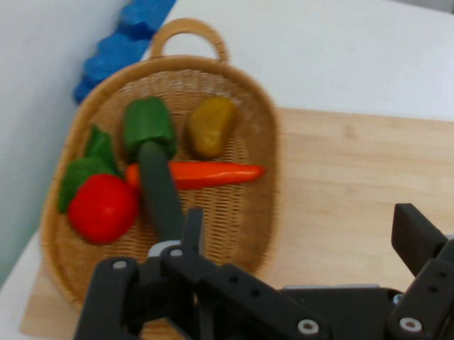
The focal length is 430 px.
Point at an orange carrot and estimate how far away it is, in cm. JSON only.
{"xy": [191, 175], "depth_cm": 54.4}
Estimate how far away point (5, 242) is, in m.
0.568
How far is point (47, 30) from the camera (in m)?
0.627
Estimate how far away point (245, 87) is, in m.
0.589
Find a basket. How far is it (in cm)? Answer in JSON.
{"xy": [238, 219], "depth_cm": 54.1}
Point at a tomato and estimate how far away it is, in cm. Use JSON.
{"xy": [103, 210], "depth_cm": 48.3}
